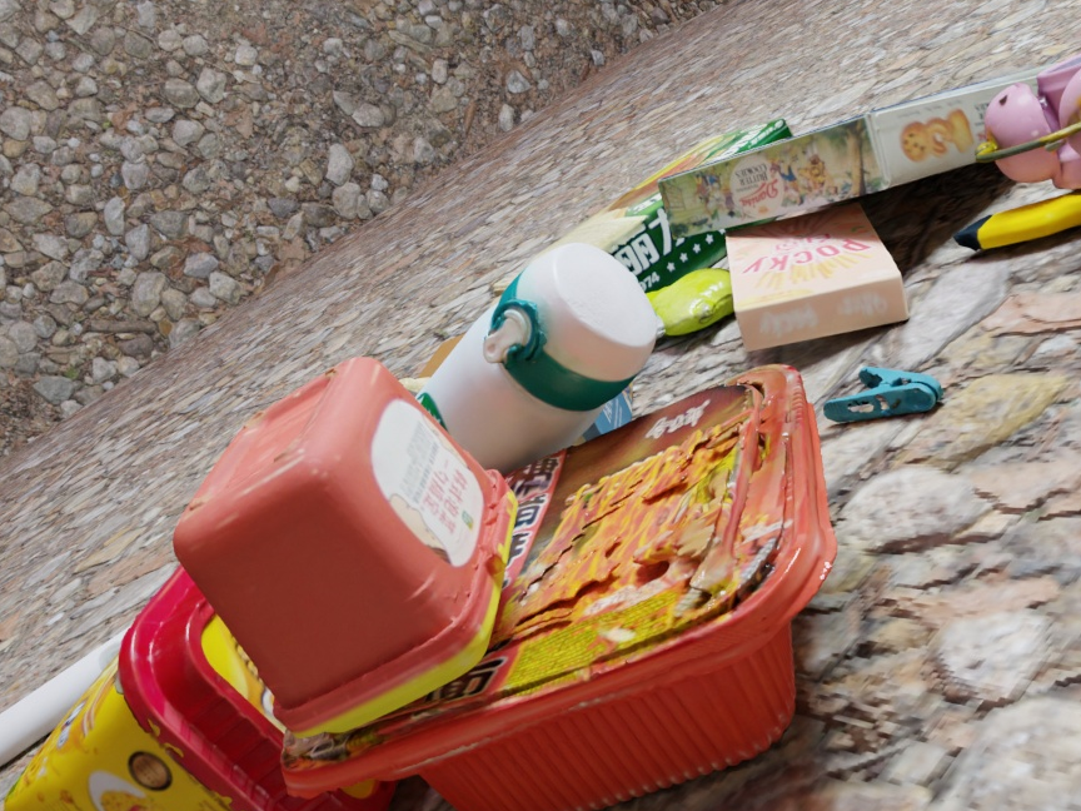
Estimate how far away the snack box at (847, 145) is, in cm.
71.3
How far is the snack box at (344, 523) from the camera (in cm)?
34.4
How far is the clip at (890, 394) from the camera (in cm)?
49.6
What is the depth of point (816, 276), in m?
0.632
